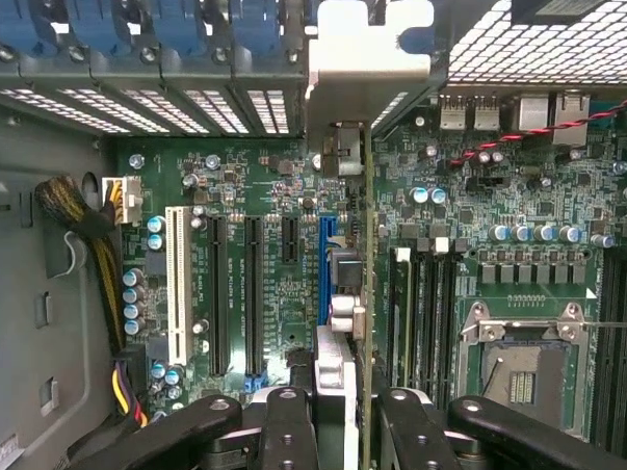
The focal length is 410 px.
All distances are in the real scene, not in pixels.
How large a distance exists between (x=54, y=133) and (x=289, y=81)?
11.9cm

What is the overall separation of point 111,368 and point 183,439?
0.172 metres

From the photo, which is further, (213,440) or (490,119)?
(490,119)

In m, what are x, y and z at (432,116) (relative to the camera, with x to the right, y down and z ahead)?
(0.064, -0.064, 0.222)

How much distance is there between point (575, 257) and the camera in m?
0.234

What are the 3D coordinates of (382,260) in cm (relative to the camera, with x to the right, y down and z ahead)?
(3.9, 1.4, 23.1)

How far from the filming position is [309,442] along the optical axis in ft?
0.275

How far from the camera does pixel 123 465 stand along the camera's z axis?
7.6cm

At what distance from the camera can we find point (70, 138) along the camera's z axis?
0.190m

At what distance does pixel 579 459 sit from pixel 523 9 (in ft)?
0.317

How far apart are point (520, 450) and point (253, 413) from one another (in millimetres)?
63

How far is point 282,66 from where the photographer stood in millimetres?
118

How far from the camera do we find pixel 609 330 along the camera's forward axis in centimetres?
23.4

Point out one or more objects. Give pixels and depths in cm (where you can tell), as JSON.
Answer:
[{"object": "gpu", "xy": [367, 256]}, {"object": "motherboard", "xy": [280, 193], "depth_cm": 22.8}]

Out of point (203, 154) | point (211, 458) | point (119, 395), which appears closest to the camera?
point (211, 458)

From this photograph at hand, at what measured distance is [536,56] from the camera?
0.515 feet

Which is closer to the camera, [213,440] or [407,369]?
[213,440]

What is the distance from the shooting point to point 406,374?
0.233 metres
